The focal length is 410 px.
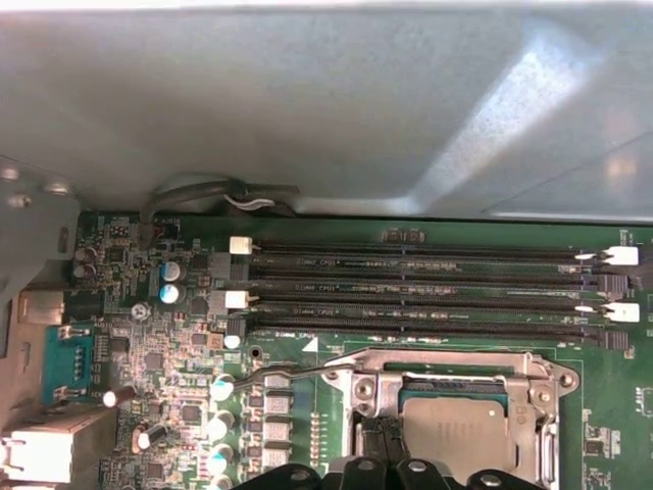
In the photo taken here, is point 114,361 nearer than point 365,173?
No

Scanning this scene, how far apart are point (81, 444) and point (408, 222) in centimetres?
14.9

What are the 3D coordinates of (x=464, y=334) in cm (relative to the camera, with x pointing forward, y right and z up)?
(16.2, 5.5, -3.4)

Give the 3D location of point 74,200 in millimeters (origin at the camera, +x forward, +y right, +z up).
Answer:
(137, -86, 16)

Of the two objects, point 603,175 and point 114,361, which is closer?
point 603,175

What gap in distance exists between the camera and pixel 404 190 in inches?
5.36

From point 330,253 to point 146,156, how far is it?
0.274ft

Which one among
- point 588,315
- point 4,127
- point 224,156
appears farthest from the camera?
point 588,315

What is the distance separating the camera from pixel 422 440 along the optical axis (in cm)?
15.4

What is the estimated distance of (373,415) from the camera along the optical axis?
0.514 ft

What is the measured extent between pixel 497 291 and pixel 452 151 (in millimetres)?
89

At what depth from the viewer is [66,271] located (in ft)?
0.549

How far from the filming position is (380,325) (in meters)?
0.164

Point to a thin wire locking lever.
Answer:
(309,374)

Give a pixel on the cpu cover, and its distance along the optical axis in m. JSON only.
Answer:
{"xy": [449, 361], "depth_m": 0.162}

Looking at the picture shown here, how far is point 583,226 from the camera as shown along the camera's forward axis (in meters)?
0.164

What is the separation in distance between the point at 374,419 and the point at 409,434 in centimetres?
1.5

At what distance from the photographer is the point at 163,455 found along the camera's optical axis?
0.166 meters

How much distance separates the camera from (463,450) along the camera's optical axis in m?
0.153
